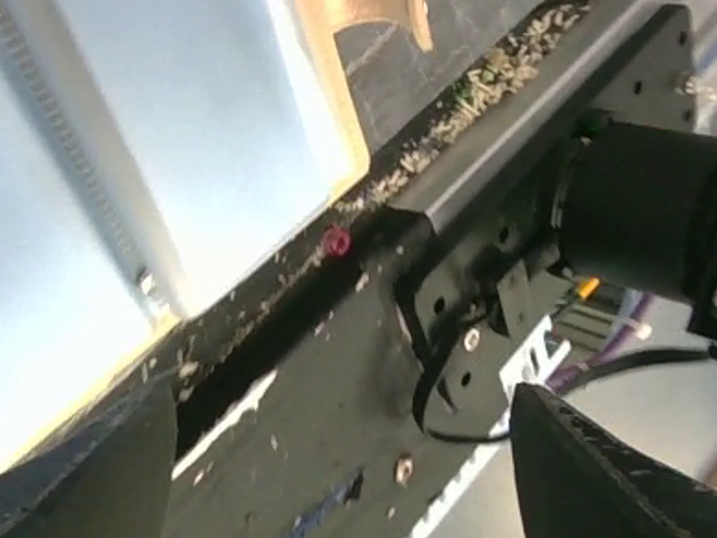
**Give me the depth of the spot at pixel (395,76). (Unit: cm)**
About 25.0 cm

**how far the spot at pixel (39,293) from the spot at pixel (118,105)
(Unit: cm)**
About 4.7 cm

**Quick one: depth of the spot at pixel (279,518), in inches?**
About 10.3 in

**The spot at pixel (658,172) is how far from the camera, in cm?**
About 28.4 cm

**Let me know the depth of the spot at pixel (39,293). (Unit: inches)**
About 7.2 in

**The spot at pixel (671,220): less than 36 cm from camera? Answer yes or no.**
Yes

